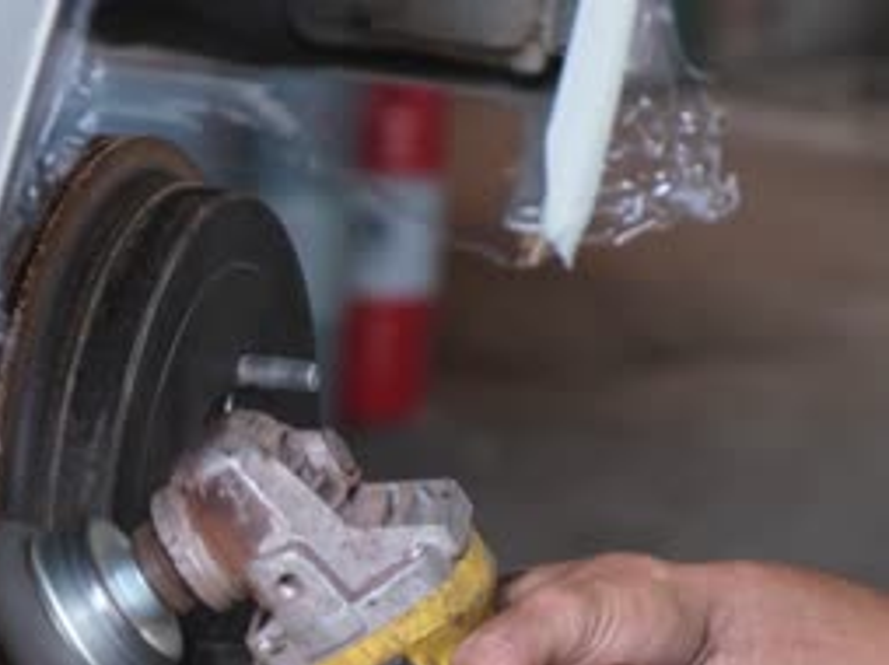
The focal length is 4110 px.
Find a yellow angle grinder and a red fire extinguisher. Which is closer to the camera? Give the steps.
Yellow angle grinder: pixel (274, 558), depth: about 150.0 cm
Red fire extinguisher: pixel (393, 257), depth: about 418.4 cm
Compare the depths: 150.0 < 418.4
Closer: yellow angle grinder
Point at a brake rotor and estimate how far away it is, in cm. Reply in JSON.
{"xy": [106, 449], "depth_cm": 155.7}
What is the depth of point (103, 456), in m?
1.559
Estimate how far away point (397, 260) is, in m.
4.187
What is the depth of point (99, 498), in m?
1.564
